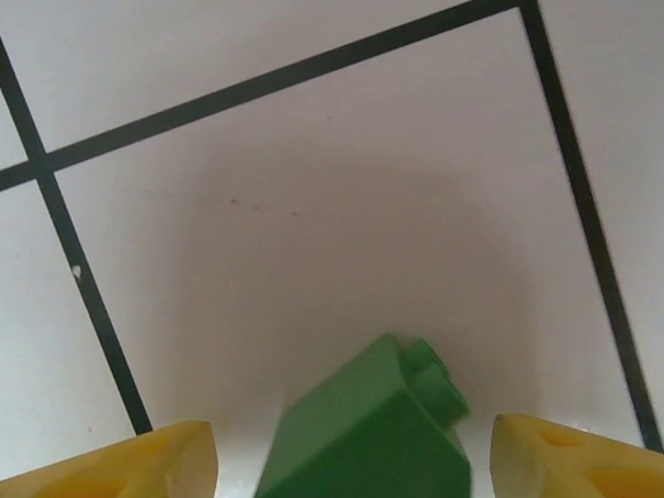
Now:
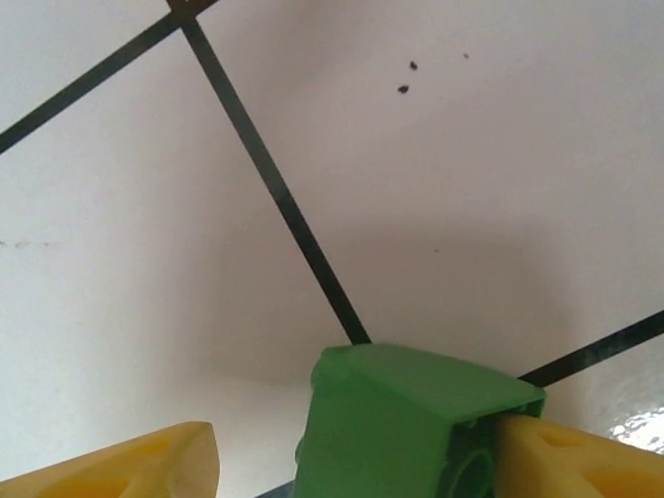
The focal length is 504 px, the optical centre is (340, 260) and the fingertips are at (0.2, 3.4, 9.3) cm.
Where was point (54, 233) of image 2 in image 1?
[305, 202]
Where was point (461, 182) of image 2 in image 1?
out of view
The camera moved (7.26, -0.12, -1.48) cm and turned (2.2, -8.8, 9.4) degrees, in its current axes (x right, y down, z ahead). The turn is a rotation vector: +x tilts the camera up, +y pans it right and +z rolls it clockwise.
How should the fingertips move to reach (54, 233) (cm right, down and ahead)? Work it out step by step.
Same point in image 1: (305, 202)
Lens distortion: small
With the camera's turn undone = (305, 202) rotated by (-2.2, 8.8, -9.4) degrees = (375, 222)
Shift in x = 375 - 54 = 321 px
Pixels from centre = 375 - 340 = 35 px
Depth = (focal length × move right - pixels from centre × move ahead) / shift = (504 × 7.26 - 35 × (-1.48)) / 321 = (3659.04 - (-51.8)) / 321 = 3710.84 / 321 = 11.6 cm
Right of the camera = (x - centre x) × depth / focal length = (54 - 340) × 11.6 / 504 = -6.6 cm
Down from the camera = (y - centre y) × depth / focal length = (233 - 260) × 11.6 / 504 = -0.6 cm
Offset = (right, down, depth) - fingertips = (-6.6, -0.6, 11.6) - (0.2, 3.4, 9.3) = (-6.8, -4.0, 2.3) cm
Would closing now pinch that exact spot? no
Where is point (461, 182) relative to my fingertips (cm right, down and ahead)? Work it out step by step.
Same point in image 1: out of view, so can't triangulate
Estimated depth ≈ 9.7 cm
Right of the camera = (x - centre x) × depth / focal length = (461 - 340) × 9.7 / 504 = 2.3 cm
Down from the camera = (y - centre y) × depth / focal length = (182 - 260) × 9.7 / 504 = -1.5 cm
Offset = (right, down, depth) - fingertips = (2.3, -1.5, 9.7) - (0.2, 3.4, 9.3) = (2.1, -4.9, 0.4) cm
Would closing now pinch that exact spot? no
